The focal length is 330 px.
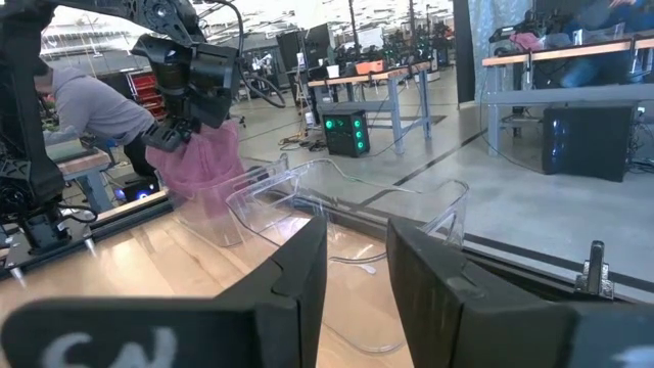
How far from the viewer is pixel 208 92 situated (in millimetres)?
527

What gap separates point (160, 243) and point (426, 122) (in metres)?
3.53

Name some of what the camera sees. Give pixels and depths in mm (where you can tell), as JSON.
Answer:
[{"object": "person", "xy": [92, 107]}, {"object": "pink hat", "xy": [199, 158], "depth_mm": 615}]

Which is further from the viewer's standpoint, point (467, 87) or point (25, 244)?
point (467, 87)

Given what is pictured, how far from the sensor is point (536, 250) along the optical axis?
5.605ft

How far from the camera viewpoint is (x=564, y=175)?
7.869 feet

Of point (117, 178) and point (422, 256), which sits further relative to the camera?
point (117, 178)

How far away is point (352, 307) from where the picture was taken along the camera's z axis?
355mm

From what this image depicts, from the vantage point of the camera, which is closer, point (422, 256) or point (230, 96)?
point (422, 256)

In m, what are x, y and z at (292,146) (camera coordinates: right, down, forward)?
(-0.418, -0.454, 4.224)

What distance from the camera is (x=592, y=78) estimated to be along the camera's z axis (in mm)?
2426

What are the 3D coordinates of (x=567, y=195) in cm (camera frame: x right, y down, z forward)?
(158.4, 8.8, 214.5)

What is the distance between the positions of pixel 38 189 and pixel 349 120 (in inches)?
120.76

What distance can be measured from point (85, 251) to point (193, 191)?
9.00 inches

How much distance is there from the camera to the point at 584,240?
67.73 inches

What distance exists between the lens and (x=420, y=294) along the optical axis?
0.253 feet

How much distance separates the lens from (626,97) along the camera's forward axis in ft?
7.18

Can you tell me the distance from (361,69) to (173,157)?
9.886 ft
